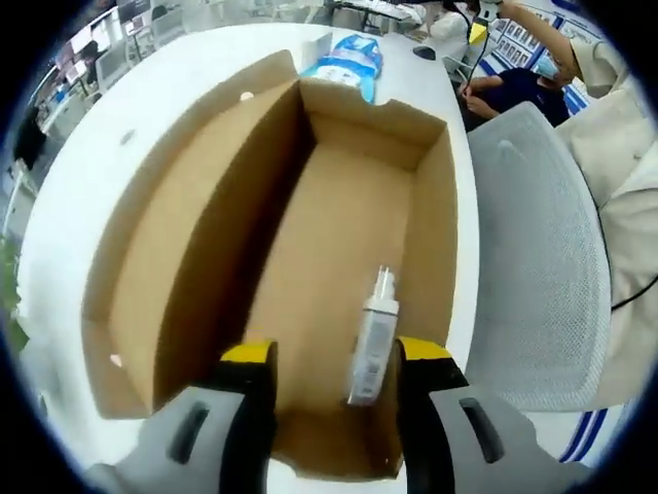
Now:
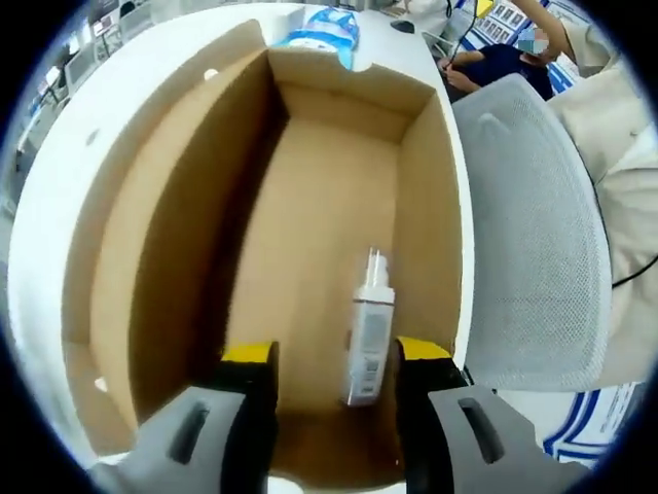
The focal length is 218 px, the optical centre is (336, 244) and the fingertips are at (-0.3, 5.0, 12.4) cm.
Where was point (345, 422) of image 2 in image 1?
[345, 421]
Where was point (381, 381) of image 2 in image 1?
[382, 383]
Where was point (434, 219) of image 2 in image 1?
[437, 242]
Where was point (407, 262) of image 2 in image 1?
[413, 279]
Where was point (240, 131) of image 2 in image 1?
[272, 155]
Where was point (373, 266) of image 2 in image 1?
[382, 281]
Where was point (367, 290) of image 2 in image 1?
[375, 301]
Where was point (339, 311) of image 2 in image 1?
[348, 319]
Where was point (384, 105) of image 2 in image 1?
[400, 137]
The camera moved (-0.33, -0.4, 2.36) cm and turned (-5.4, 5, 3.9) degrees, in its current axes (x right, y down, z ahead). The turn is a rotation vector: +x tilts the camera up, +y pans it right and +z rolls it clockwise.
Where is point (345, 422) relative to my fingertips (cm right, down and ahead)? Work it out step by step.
In image 1: (345, 421)
Lens distortion: significant, but it mostly cancels in the depth
With the camera's turn undone = (345, 421) rotated by (5.4, -5, -3.9) degrees = (337, 389)
Disparity in y = 389 - 422 = -33 px
Pixels from centre = 389 - 244 = 145 px
Depth = (focal length * move down - pixels from centre * move ahead) / disparity = (218 * (-0.4) - 145 * 2.36) / (-33) = (-87.2 - 342.2) / (-33) = -429.4 / (-33) = 13.0 cm
Right of the camera: about 0.7 cm
Down from the camera: about 14.1 cm
Offset = (right, down, depth) - fingertips = (0.7, 14.1, 13.0) - (-0.3, 5.0, 12.4) = (1.0, 9.1, 0.6) cm
Would closing now pinch that exact spot? no
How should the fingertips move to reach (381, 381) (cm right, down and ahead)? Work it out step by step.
In image 1: (382, 383)
Lens distortion: too large to triangulate
Estimated depth: about 13.0 cm
Right of the camera: about 3.2 cm
Down from the camera: about 9.7 cm
Offset = (right, down, depth) - fingertips = (3.2, 9.7, 13.0) - (-0.3, 5.0, 12.4) = (3.5, 4.7, 0.6) cm
Would closing now pinch that exact spot? no
